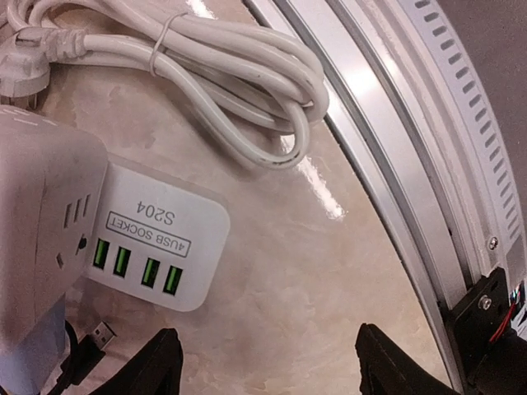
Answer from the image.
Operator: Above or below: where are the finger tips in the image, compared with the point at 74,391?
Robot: Above
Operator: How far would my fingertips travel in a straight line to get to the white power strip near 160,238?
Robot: Roughly 0.055 m
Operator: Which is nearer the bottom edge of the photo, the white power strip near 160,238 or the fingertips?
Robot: The fingertips
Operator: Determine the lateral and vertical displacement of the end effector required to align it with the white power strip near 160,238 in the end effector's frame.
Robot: Left by 0.041 m, up by 0.027 m
